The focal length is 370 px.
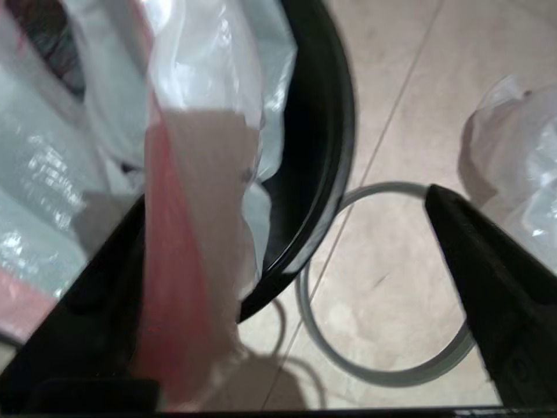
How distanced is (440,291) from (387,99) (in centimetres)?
26.1

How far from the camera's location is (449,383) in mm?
472

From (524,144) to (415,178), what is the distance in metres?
0.132

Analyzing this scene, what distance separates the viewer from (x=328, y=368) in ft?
1.485

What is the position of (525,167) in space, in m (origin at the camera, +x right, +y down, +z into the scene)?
(0.259, -0.044, 0.396)

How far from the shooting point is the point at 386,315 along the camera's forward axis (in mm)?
471

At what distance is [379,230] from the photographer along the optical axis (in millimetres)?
482

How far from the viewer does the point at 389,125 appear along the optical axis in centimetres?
50.0

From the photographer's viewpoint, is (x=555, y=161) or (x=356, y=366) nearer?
(x=555, y=161)

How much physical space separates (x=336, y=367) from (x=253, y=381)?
0.330 feet

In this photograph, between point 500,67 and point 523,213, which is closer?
point 523,213

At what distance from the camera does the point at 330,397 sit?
449 mm

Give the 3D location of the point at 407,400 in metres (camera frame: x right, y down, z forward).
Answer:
(0.159, 0.238, 0.466)

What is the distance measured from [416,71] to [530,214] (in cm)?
23.7

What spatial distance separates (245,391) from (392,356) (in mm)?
186

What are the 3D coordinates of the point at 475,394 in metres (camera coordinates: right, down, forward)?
(0.250, 0.236, 0.476)

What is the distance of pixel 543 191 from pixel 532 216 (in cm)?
2.9

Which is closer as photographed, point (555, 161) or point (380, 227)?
point (555, 161)

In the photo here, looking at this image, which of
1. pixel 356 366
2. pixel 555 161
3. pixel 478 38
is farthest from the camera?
pixel 478 38

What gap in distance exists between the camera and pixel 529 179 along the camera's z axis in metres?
0.398

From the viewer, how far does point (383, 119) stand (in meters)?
0.500

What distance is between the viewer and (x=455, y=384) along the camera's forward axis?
473 millimetres

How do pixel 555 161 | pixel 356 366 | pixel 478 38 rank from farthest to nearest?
pixel 478 38
pixel 356 366
pixel 555 161
